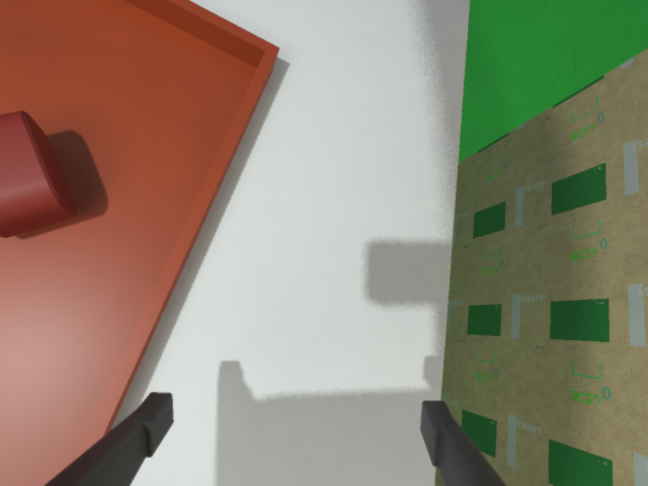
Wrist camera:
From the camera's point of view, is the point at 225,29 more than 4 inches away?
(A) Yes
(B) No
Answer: A
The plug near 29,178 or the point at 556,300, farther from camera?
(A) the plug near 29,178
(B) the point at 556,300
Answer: B
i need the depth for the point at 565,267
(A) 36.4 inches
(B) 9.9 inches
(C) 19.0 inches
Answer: C
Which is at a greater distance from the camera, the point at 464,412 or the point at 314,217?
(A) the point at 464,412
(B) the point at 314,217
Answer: A
